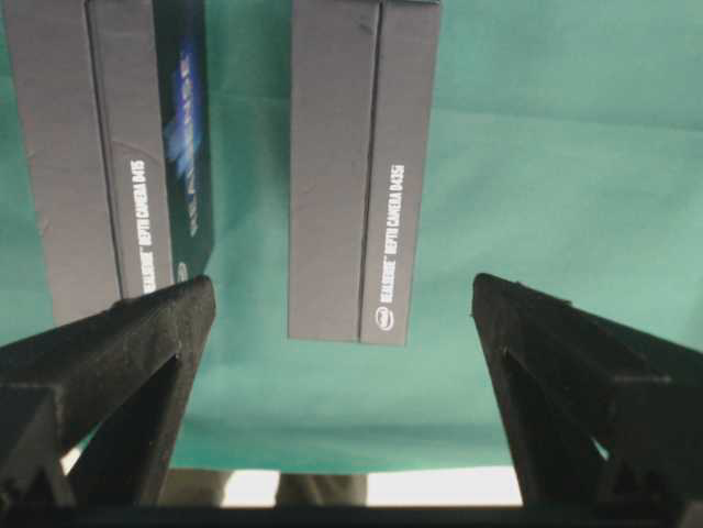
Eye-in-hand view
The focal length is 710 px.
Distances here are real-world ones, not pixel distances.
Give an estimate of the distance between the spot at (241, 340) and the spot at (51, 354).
323 millimeters.

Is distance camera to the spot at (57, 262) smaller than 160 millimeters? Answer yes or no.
No.

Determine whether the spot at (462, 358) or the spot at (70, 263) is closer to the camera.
The spot at (70, 263).

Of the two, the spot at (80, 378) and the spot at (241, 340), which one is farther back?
The spot at (241, 340).

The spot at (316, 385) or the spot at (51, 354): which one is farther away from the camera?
The spot at (316, 385).

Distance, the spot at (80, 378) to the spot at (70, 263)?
220 millimeters.

